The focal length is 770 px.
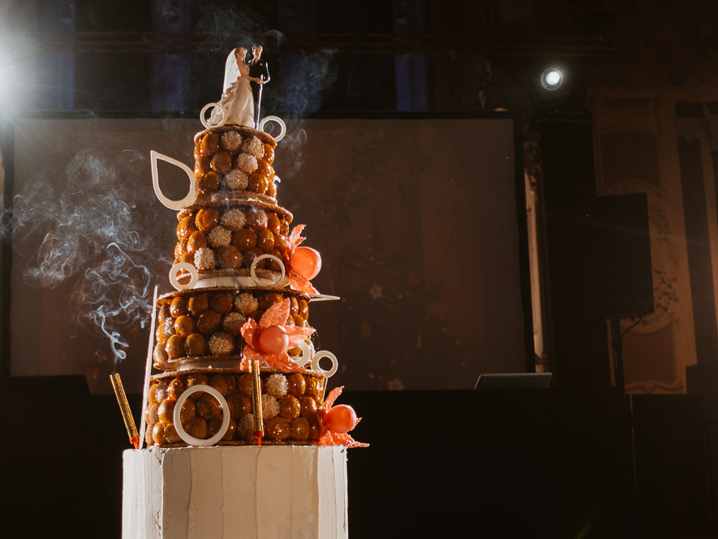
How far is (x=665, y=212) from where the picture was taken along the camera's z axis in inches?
293

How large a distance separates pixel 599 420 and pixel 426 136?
2841mm

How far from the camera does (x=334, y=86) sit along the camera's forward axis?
9199 millimetres

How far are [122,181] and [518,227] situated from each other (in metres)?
2.76

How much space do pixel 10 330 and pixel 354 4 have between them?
6223 mm

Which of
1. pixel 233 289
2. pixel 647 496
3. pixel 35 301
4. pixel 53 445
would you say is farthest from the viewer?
pixel 647 496

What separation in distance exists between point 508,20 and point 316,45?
2.23 m

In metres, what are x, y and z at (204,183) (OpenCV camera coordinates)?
(-0.44, -0.24, 2.14)

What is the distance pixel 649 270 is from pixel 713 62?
3716 mm

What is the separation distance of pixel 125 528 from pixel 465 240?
12.9ft

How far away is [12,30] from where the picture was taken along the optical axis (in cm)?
664

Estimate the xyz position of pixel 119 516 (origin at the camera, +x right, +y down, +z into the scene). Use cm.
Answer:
(-95, 99, 293)

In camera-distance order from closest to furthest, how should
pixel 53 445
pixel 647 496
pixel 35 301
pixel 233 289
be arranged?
pixel 233 289, pixel 53 445, pixel 35 301, pixel 647 496

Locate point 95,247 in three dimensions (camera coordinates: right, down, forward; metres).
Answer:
(-1.90, -0.16, 5.35)

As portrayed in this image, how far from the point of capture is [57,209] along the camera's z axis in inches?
200

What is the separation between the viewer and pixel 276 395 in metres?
1.93

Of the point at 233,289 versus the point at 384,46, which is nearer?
the point at 233,289

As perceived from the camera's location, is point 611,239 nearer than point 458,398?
No

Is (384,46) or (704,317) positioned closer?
(384,46)

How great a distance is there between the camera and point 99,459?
2.97 m

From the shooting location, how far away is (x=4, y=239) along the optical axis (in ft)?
16.1

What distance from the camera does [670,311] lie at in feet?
23.9

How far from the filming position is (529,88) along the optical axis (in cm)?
553
